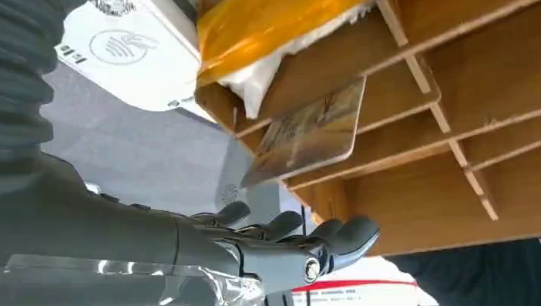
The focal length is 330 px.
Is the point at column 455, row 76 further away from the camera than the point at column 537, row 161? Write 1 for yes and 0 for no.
0
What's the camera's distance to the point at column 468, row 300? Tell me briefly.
I'd estimate 55.9 cm.
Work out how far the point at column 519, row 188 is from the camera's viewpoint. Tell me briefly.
It's about 19.5 cm away.
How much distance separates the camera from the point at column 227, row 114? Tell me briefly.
About 19.2 cm from the camera.
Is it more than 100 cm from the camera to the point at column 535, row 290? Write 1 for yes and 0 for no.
0
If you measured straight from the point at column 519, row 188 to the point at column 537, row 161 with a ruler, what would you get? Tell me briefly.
Estimated: 1.9 cm.
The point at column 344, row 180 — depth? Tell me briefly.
The depth is 27.3 cm.
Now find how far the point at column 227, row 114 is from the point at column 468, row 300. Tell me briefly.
Roughly 58.3 cm in a straight line.
